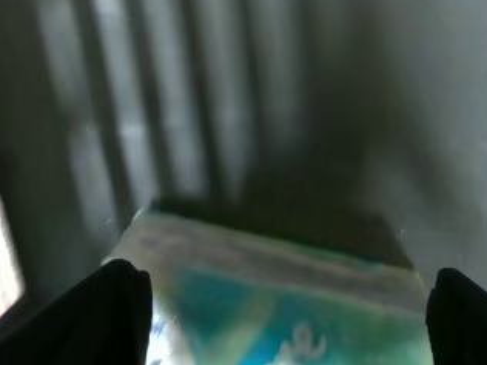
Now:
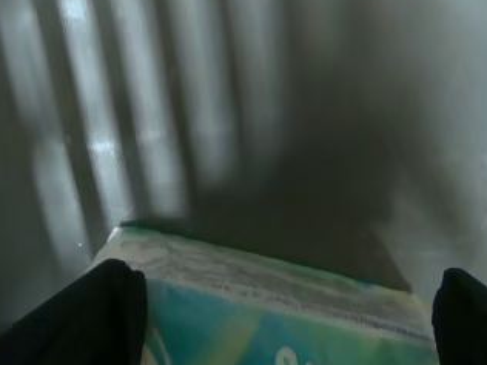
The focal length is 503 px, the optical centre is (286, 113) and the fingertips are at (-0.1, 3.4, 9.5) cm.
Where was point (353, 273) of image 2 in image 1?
[359, 252]
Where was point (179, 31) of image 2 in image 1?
[203, 26]
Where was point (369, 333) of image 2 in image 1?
[374, 308]
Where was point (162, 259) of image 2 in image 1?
[181, 245]
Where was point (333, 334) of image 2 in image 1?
[342, 310]
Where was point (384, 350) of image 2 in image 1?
[388, 323]
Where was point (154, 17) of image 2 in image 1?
[180, 13]
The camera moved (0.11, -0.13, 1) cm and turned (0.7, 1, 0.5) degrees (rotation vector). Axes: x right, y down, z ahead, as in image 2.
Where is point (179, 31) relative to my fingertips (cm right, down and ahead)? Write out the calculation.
Same point in image 1: (203, 26)
Lens distortion: small
Without the rotation = (203, 26) rotated by (-0.7, -1, -0.5) degrees = (193, 33)
Parallax in x = 193 - 179 = 14 px
Pixels from centre = 193 - 286 = -93 px
Depth = (focal length * move right - pixels from centre * move ahead) / parallax = (503 * 0.11 - (-93) * 1) / 14 = (55.33 - (-93)) / 14 = 148.33 / 14 = 10.6 cm
Right of the camera = (x - centre x) * depth / focal length = (179 - 286) * 10.6 / 503 = -2.3 cm
Down from the camera = (y - centre y) * depth / focal length = (31 - 113) * 10.6 / 503 = -1.7 cm
From the fingertips = (right, down, depth) - fingertips = (-2.3, -1.7, 10.6) - (-0.1, 3.4, 9.5) = (-2.2, -5.1, 1.1) cm
If I closed now, would that point be between the fingertips? no
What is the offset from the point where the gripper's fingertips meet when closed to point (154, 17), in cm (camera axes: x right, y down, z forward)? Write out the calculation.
Same point in image 1: (180, 13)
Lens distortion: small
Without the rotation = (180, 13) rotated by (-0.7, -1, -0.5) degrees = (170, 20)
Parallax in x = 170 - 154 = 16 px
Pixels from centre = 170 - 286 = -116 px
Depth = (focal length * move right - pixels from centre * move ahead) / parallax = (503 * 0.11 - (-116) * 1) / 16 = (55.33 - (-116)) / 16 = 171.33 / 16 = 10.7 cm
Right of the camera = (x - centre x) * depth / focal length = (154 - 286) * 10.7 / 503 = -2.8 cm
Down from the camera = (y - centre y) * depth / focal length = (17 - 113) * 10.7 / 503 = -2.0 cm
From the fingertips = (right, down, depth) - fingertips = (-2.8, -2.0, 10.7) - (-0.1, 3.4, 9.5) = (-2.7, -5.4, 1.2) cm
If I closed now, would that point be between the fingertips? no
